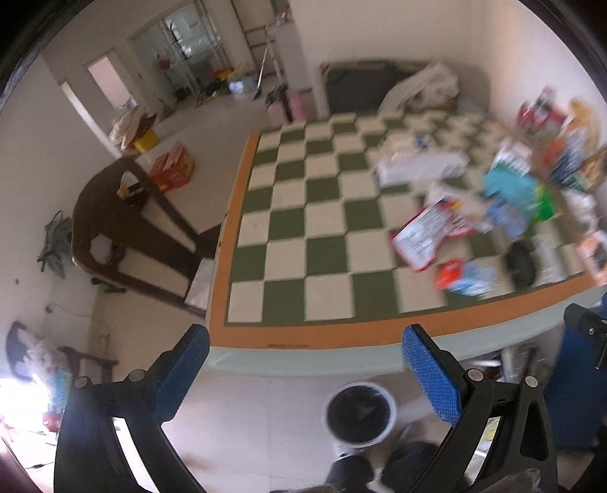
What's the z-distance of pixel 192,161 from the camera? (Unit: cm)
About 193.5 cm from the camera.

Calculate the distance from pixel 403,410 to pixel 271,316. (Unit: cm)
approx 83.6 cm

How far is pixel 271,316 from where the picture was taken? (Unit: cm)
Estimated at 35.6 cm.

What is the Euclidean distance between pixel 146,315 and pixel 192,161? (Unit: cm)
The distance is about 149.2 cm.

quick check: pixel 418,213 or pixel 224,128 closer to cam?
Pixel 418,213 is closest.

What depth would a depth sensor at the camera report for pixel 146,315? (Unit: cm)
126.8 cm.

